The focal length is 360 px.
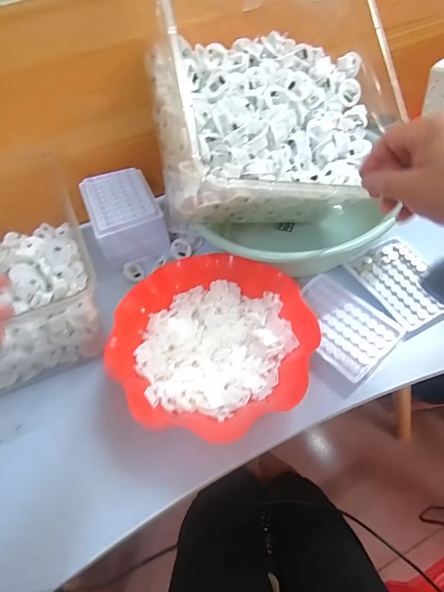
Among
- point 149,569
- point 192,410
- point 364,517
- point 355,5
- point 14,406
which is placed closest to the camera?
point 192,410

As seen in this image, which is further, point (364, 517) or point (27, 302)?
point (364, 517)

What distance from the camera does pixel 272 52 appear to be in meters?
0.479

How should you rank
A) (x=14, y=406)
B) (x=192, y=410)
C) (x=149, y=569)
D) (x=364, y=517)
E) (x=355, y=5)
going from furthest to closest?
(x=364, y=517) → (x=149, y=569) → (x=355, y=5) → (x=14, y=406) → (x=192, y=410)

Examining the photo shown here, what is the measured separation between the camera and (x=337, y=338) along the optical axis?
0.434m

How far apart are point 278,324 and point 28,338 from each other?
0.277 m

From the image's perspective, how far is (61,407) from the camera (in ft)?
1.420

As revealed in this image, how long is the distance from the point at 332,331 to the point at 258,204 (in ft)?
0.583

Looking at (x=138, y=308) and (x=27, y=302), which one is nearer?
(x=27, y=302)

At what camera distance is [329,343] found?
43.0 centimetres

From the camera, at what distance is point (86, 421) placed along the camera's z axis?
43.2 cm

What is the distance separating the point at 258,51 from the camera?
1.556ft

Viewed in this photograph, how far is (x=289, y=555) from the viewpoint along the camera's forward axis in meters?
0.563

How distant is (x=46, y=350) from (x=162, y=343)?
0.126 metres

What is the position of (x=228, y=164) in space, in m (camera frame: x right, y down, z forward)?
(0.006, -0.139, 0.380)

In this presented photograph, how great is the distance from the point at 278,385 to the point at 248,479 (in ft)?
1.140

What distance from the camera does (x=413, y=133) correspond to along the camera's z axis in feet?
0.863

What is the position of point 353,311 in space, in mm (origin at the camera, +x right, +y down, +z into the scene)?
(166, 20, 454)

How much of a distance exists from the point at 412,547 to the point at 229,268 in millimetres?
943

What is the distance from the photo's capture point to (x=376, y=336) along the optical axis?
432mm

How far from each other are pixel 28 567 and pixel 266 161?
465mm

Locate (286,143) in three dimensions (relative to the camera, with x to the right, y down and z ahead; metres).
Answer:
(0.082, -0.191, 0.451)
